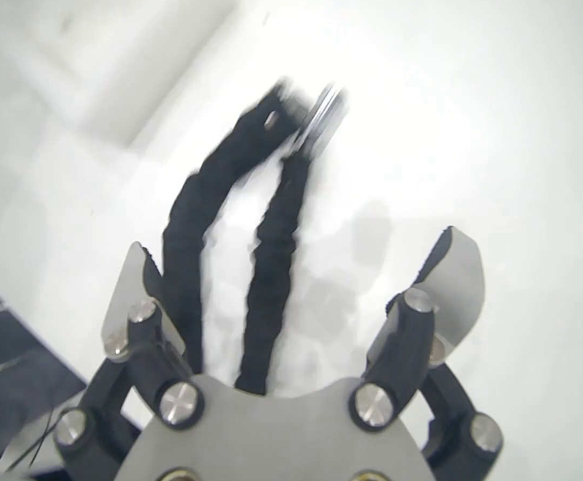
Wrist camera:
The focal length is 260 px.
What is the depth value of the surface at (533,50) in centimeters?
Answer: 17.0 cm
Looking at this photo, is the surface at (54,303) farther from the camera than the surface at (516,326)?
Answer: yes
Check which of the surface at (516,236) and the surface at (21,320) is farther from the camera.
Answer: the surface at (21,320)
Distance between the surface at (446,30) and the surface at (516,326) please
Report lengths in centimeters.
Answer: 21.5 cm
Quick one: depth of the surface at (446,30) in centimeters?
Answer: 17.8 cm
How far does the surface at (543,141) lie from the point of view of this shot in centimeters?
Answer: 17.2 cm
